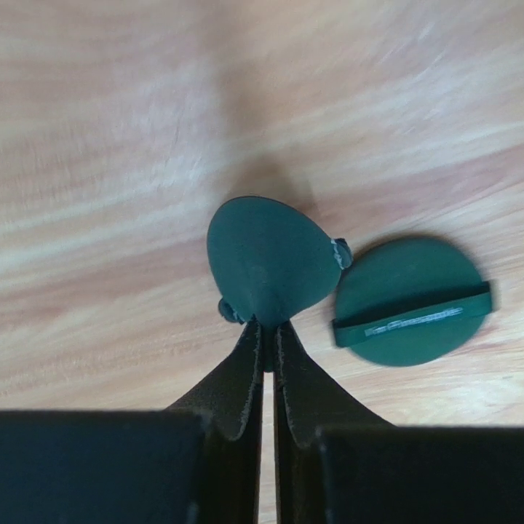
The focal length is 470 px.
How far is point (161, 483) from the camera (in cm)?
3.1
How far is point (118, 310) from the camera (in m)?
0.17
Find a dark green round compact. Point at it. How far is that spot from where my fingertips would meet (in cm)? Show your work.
Where the fingertips would meet: pixel (270, 327), depth ≈ 14.9 cm
Dark green round compact: pixel (413, 306), depth ≈ 15.4 cm
Forward = object depth - fingertip depth = 15.4 - 14.9 = 0.5 cm
Right of the fingertips ≈ 4.7 cm
Down from the fingertips ≈ -0.6 cm
Straight-line distance = sqrt(forward^2 + right^2 + down^2) = sqrt(0.5^2 + 4.7^2 + (-0.6)^2) = 4.8 cm
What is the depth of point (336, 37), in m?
0.12
